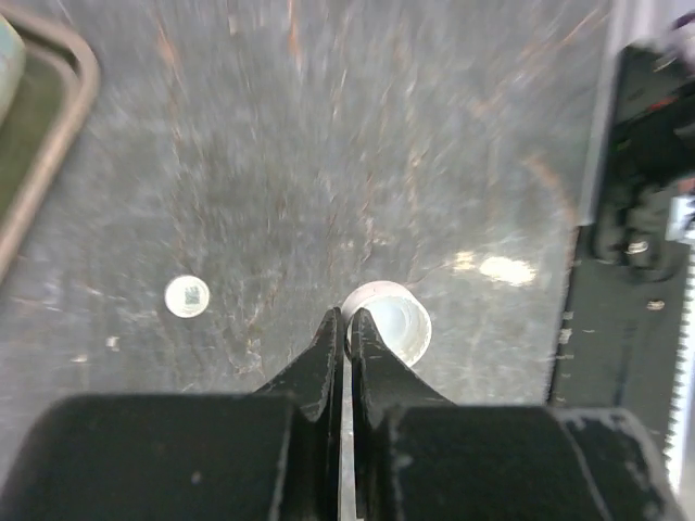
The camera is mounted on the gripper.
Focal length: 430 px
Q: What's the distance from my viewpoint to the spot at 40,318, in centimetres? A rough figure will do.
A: 31 cm
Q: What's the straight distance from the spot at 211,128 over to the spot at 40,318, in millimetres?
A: 192 mm
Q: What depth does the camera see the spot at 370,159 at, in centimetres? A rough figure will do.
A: 35 cm
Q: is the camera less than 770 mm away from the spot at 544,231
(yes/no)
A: Yes
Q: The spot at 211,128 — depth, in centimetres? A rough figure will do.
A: 34 cm
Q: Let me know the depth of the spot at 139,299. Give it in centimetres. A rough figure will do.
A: 32 cm
